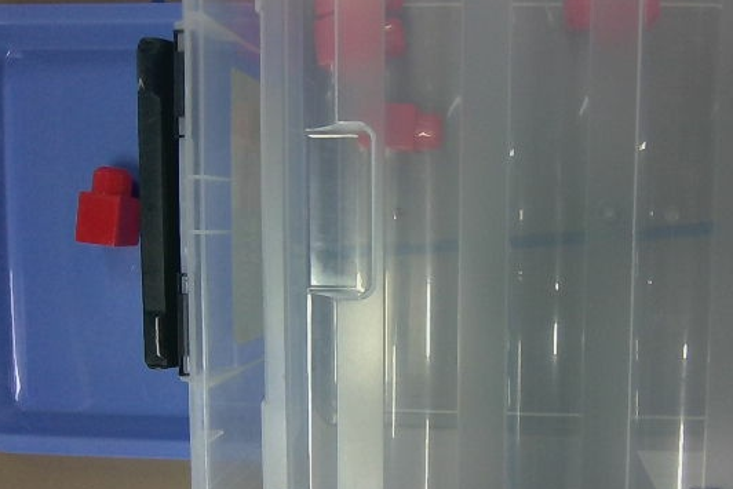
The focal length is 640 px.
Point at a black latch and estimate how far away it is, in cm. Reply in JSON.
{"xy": [161, 61], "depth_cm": 32.6}
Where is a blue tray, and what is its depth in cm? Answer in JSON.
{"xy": [75, 390], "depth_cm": 49.3}
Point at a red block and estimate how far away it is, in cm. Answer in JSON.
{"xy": [109, 211], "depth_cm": 44.9}
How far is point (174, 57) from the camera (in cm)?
30.1
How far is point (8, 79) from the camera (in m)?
0.47
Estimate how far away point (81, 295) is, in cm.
48.7
